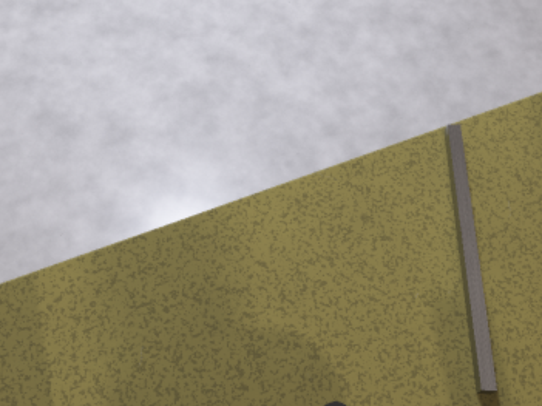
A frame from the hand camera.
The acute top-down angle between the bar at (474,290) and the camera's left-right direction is 90°.
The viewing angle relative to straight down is 31°.
